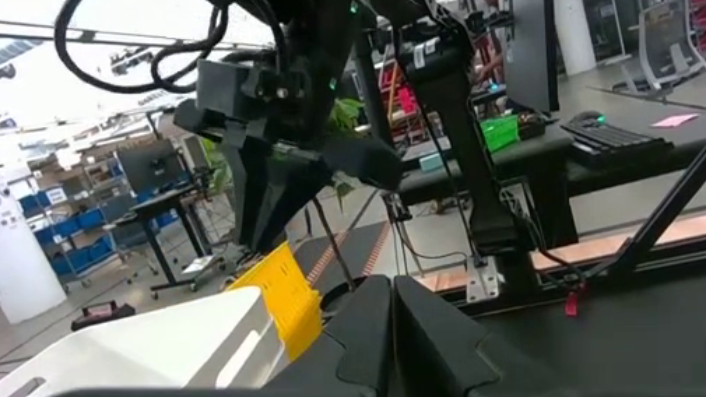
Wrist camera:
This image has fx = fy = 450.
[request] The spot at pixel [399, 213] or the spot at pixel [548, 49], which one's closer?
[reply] the spot at pixel [548, 49]
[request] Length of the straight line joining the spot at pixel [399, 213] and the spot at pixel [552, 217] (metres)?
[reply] roughly 0.359 metres
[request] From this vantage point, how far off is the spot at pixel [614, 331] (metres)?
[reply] roughly 0.546 metres
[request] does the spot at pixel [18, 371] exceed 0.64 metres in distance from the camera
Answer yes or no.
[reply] no
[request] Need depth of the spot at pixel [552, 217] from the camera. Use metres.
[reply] roughly 1.027 metres
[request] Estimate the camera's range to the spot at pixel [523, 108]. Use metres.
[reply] roughly 1.173 metres
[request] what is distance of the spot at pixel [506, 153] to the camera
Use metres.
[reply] roughly 1.027 metres
